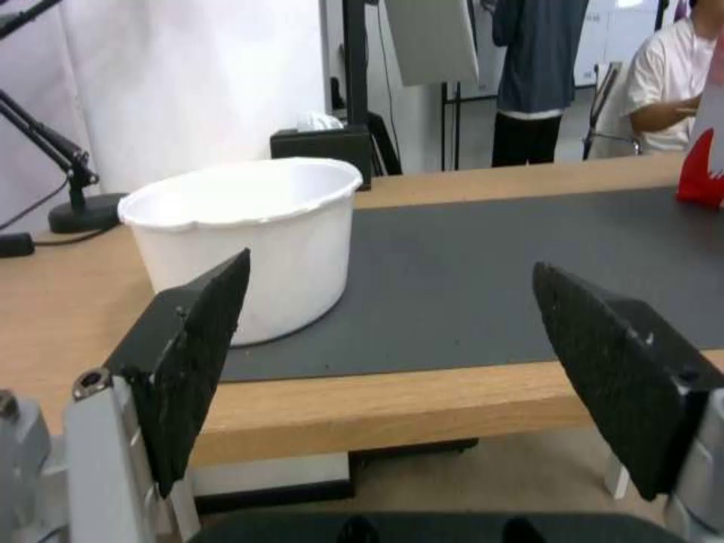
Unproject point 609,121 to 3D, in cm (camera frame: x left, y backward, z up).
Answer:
(-136.9, -200.5, 62.2)

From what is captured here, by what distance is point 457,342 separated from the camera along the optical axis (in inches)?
12.51

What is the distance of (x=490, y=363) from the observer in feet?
0.966

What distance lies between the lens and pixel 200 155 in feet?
2.807

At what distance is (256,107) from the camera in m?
0.835

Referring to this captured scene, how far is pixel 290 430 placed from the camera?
0.262 m

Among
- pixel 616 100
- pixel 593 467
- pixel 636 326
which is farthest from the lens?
pixel 616 100

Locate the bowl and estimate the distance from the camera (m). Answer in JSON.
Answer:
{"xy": [240, 234], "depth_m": 0.281}

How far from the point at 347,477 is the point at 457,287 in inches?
34.90

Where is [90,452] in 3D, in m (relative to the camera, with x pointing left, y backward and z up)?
(0.048, -0.065, -0.024)

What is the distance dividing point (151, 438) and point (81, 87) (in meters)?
0.987

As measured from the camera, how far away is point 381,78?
2819mm

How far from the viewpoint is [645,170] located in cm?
76.7

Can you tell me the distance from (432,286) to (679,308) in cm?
22.8

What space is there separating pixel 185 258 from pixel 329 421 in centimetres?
14.6

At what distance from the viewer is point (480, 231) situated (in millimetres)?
526

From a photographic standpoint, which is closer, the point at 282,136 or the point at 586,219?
the point at 586,219

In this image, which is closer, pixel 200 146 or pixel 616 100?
pixel 200 146
